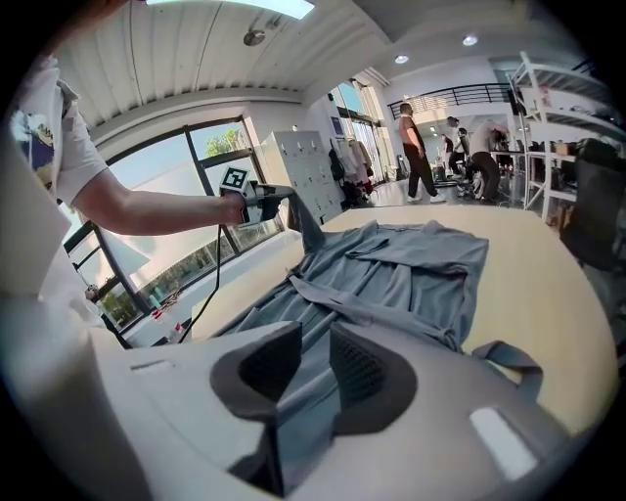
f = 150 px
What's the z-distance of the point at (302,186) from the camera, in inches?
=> It's 79.7 inches away.
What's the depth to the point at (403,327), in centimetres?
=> It's 17.0 centimetres away.
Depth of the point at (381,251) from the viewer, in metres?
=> About 0.376 metres from the camera.
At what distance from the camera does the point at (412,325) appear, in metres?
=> The point at (412,325) sits about 0.167 metres away.
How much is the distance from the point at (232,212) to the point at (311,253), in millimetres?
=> It comes to 278 millimetres.
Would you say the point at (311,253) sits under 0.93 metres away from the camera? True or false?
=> true
